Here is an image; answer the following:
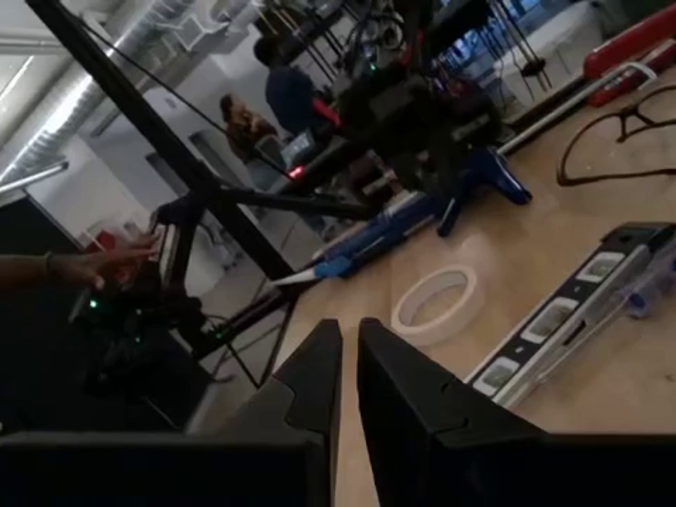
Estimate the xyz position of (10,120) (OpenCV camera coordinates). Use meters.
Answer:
(-2.950, -1.201, 3.894)

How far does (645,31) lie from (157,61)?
16.737 ft

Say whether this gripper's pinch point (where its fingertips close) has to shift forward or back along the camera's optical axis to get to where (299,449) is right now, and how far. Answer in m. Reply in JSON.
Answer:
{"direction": "back", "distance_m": 0.074}

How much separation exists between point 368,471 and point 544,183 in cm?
38.7

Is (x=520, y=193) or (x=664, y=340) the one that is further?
(x=520, y=193)

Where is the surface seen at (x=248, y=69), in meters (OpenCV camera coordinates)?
(-1.001, -2.050, 5.032)

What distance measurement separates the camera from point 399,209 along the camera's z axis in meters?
0.686

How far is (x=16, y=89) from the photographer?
364.7 centimetres

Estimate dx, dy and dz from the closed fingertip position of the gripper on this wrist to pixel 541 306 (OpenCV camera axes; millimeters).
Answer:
(154, 22, 255)

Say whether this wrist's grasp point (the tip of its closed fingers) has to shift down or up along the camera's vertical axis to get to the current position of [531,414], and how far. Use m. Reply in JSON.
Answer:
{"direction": "down", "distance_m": 0.087}

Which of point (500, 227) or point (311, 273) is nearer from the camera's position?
point (500, 227)

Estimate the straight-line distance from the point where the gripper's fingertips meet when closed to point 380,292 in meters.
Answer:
0.508

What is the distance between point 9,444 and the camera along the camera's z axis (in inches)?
1.30

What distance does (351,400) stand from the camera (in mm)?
456

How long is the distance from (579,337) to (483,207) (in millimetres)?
310

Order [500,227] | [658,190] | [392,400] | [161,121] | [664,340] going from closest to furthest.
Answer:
[392,400] < [664,340] < [658,190] < [500,227] < [161,121]

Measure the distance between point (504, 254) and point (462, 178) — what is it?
193 millimetres

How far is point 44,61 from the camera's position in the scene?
3.674 metres

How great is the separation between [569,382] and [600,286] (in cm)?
7.6

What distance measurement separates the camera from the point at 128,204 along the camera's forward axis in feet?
14.969

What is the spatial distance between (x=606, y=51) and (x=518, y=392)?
513mm

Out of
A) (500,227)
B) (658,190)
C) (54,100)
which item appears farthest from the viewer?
(54,100)

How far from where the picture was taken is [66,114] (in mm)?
4080

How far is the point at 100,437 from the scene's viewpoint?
0.034 meters

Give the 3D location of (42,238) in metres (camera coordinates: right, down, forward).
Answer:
(-1.742, -0.088, 2.571)

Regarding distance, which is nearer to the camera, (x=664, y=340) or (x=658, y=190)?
(x=664, y=340)

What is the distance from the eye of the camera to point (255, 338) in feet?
2.675
